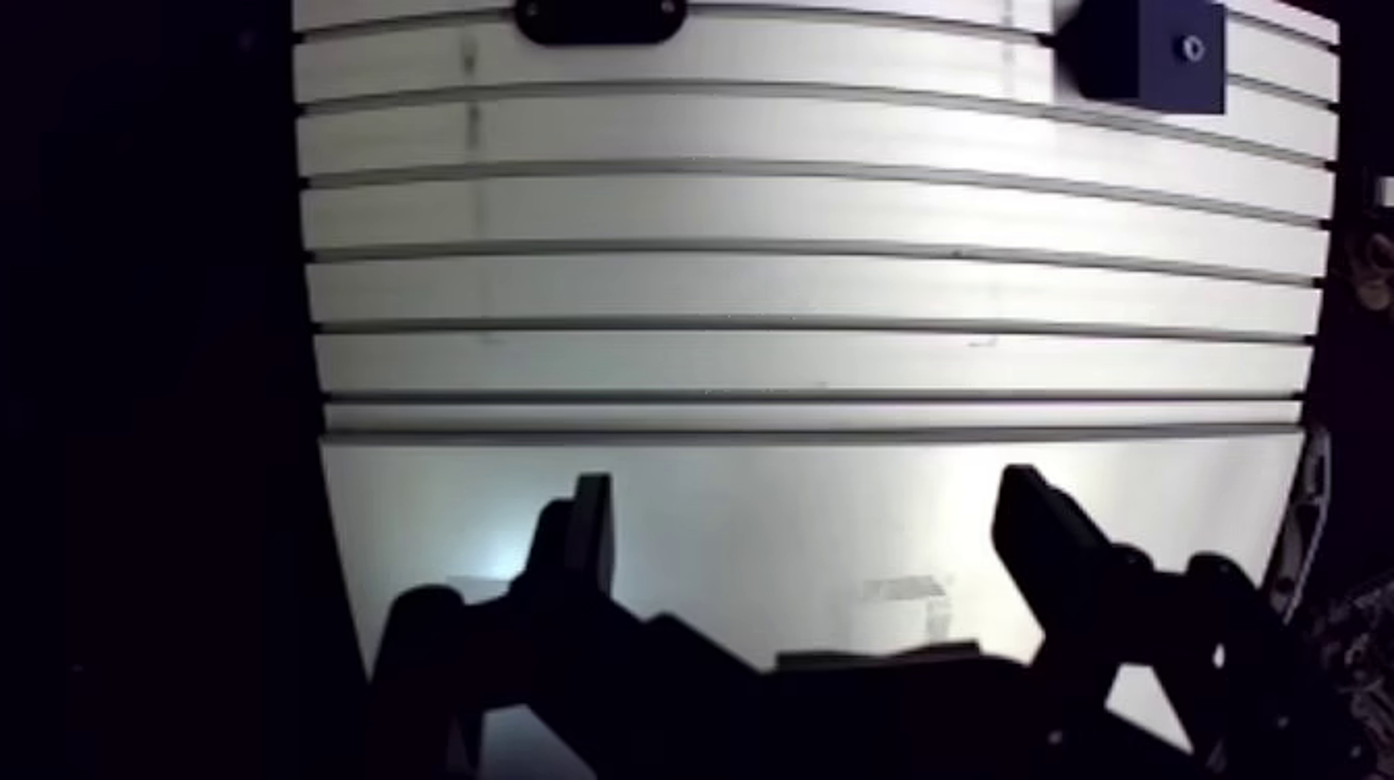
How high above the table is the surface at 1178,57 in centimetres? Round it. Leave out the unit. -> 7
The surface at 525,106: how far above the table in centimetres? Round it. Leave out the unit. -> 0
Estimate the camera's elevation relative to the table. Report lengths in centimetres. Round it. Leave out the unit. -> 50
